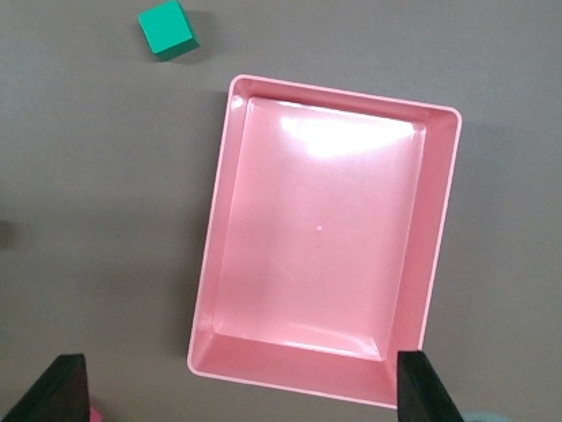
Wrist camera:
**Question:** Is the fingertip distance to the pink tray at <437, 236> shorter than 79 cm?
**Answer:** yes

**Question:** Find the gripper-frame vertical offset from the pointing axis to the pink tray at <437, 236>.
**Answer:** down by 5.4 cm

